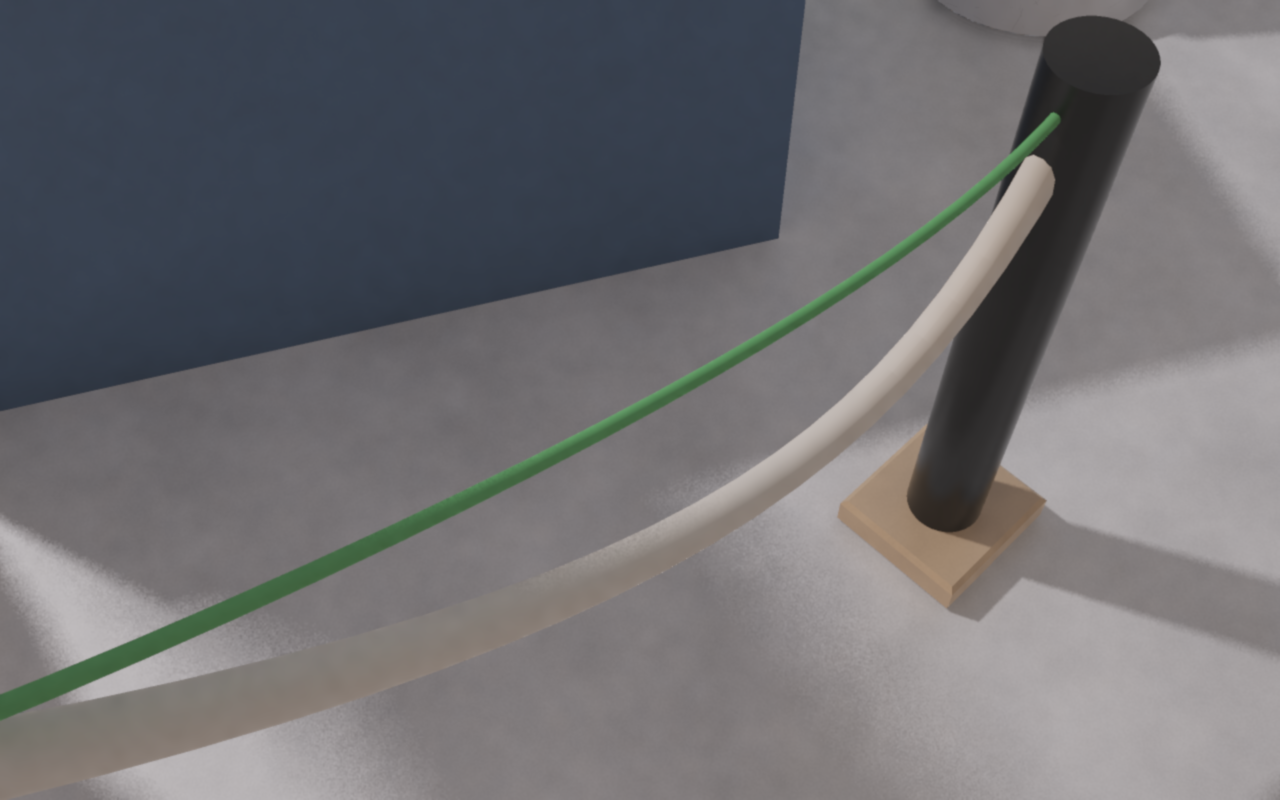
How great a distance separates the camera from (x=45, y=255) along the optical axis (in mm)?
506

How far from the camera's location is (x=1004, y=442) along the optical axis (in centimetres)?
46.8

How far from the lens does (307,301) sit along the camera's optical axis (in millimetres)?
566

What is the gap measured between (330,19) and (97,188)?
109mm

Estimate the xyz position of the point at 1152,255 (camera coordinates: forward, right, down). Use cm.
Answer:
(61.0, 23.1, -6.5)

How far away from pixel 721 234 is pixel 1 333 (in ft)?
0.98

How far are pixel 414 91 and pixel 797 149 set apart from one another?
0.733ft

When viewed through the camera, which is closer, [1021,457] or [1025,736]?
[1025,736]

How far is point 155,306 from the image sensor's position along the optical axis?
0.54 metres

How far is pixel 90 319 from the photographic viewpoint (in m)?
0.54

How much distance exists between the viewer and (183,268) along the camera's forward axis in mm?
531

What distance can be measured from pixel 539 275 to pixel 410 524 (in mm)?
370

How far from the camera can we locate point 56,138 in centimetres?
46.4

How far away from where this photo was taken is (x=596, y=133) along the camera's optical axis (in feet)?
1.75

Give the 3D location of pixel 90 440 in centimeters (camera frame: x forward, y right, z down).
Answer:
(56.1, -22.7, 1.7)

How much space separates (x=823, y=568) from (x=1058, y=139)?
0.22 m

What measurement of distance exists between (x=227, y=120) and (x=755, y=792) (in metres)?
0.30

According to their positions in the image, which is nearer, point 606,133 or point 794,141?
point 606,133

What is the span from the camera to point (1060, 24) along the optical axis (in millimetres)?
345

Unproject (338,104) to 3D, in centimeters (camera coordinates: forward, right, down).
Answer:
(48.6, -10.8, -10.6)

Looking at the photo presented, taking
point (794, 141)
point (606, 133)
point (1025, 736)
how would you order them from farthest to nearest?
point (794, 141) > point (606, 133) > point (1025, 736)

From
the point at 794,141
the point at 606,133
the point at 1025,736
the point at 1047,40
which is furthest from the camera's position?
the point at 794,141

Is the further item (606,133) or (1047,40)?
(606,133)
